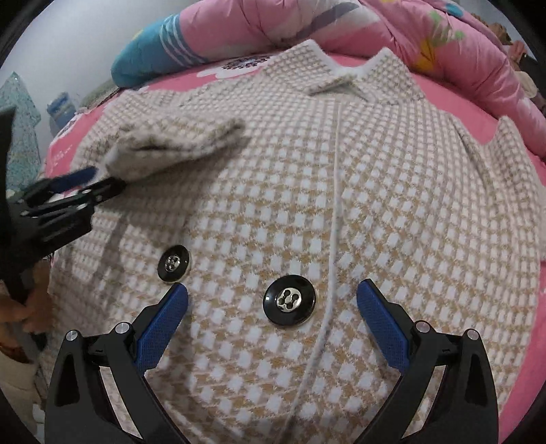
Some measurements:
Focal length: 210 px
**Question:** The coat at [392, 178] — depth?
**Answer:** 12.8 centimetres

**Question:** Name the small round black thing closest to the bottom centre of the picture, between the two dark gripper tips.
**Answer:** A black button

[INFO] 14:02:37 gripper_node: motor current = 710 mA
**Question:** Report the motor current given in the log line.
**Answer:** The motor current is 710 mA.

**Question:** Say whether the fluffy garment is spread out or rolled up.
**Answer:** The garment is spread out, with part of it bunched up near the upper left.

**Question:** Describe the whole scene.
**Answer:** A pale, fluffy garment with black buttons lies spread out on pink bedding, with bunched pink and blue fabric behind it. Two dark, rounded gripper tips reach in from the bottom of the picture. At the left edge, a hand is near a black gripper-like device by a raised fold of the garment.

